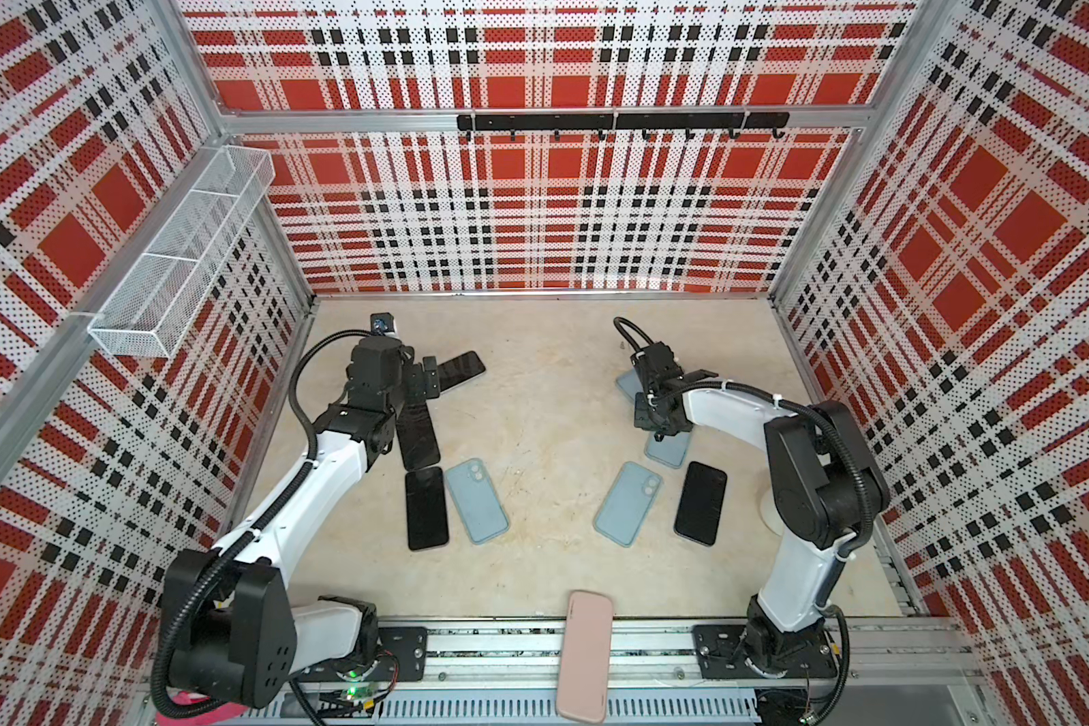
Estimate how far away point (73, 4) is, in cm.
63.6
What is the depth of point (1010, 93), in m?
0.68
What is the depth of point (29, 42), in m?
0.58
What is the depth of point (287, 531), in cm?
45.8
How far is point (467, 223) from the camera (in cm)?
113.2
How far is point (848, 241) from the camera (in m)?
1.02
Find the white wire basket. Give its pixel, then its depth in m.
(139, 316), 0.687 m
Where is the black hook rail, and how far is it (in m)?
(506, 121), 0.894 m
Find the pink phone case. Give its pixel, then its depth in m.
(585, 672), 0.718 m
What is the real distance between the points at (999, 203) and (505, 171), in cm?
79.5
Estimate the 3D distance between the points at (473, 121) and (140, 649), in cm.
98.2
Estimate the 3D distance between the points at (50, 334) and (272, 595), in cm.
46.1
